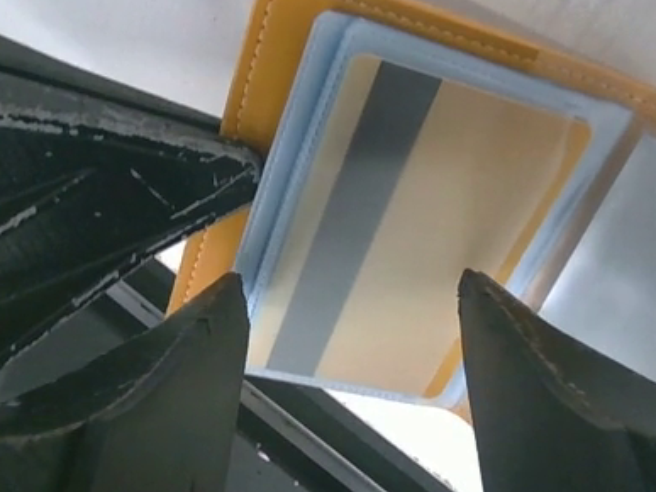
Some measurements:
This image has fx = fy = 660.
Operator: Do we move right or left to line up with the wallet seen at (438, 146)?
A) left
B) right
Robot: B
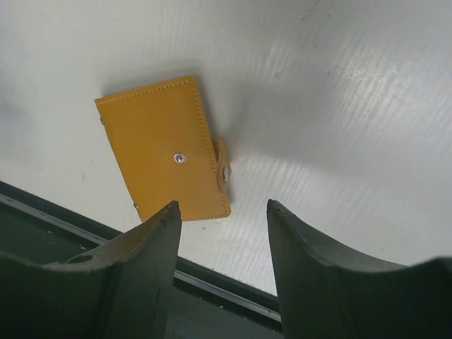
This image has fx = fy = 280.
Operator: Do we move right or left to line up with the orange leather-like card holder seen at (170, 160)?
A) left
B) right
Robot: A
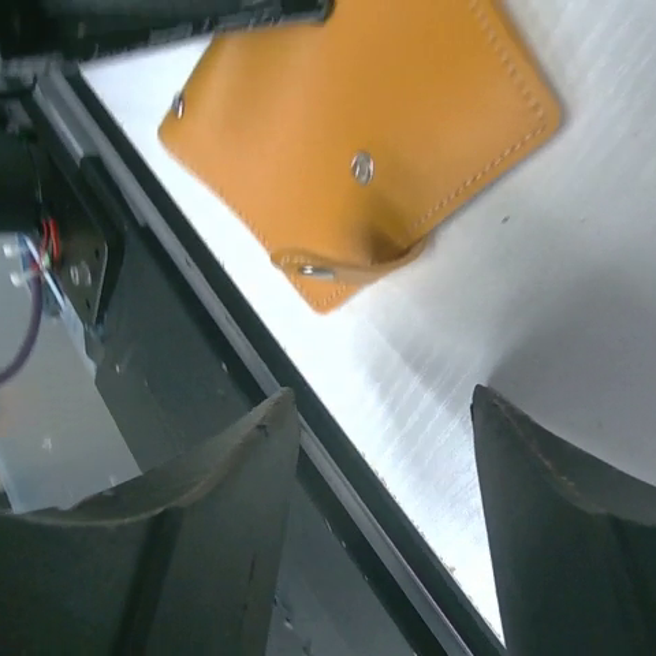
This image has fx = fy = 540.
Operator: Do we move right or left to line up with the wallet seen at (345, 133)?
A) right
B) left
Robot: B
